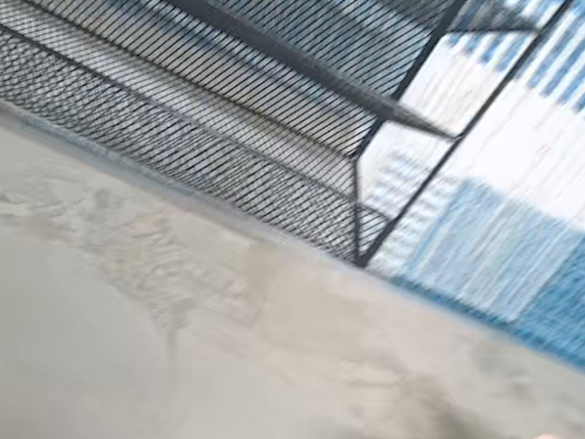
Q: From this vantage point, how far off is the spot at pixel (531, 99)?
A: 49.7 cm.
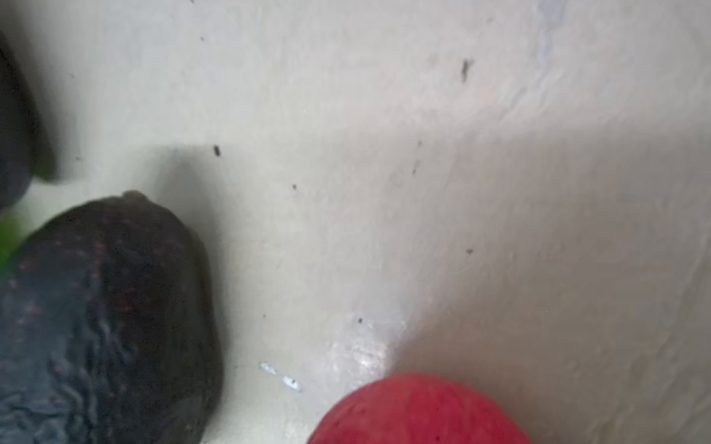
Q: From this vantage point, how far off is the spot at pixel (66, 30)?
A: 15.7 cm.
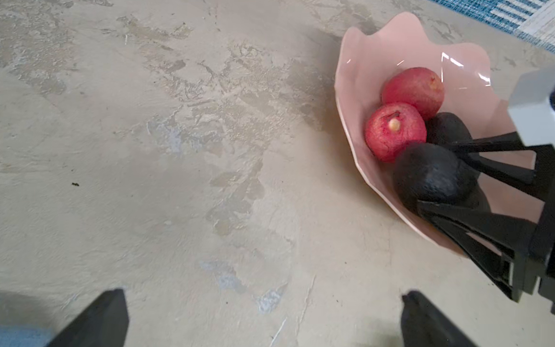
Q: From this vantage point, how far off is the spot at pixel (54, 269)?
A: 22.1 cm.
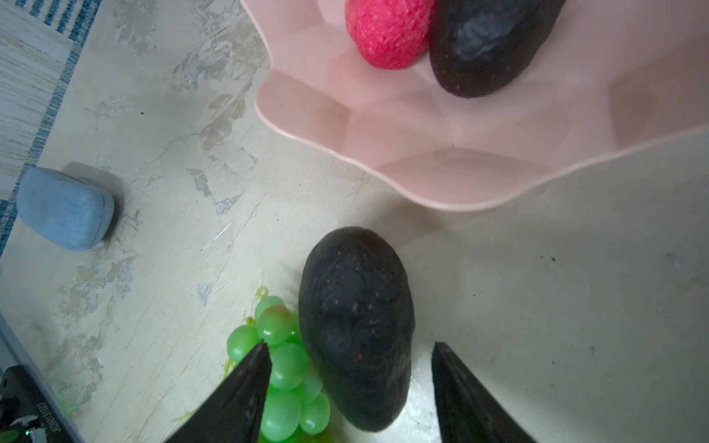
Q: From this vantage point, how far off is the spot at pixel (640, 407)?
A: 11.2 cm.
